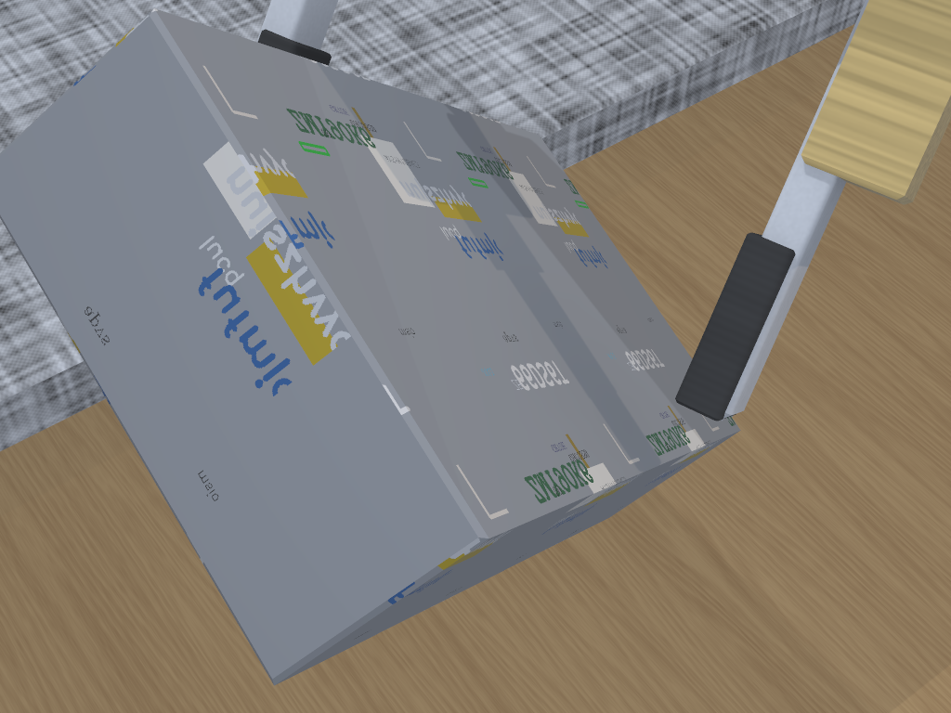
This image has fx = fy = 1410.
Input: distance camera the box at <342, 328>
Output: 179 millimetres
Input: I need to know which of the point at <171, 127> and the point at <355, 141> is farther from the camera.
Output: the point at <355, 141>
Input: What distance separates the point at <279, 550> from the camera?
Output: 184 millimetres
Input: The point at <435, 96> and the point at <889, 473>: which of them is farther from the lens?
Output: the point at <889, 473>
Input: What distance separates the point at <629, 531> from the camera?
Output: 1200 millimetres
